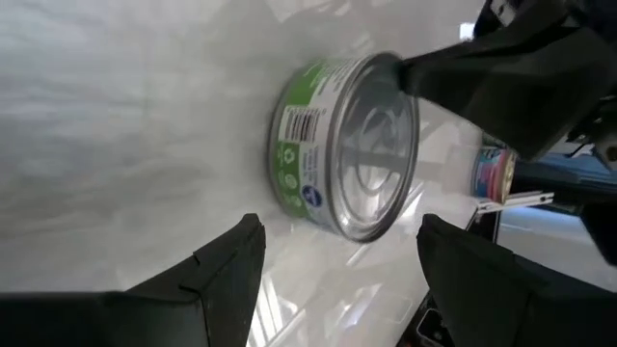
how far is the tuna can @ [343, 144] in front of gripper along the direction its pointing 0.5 in
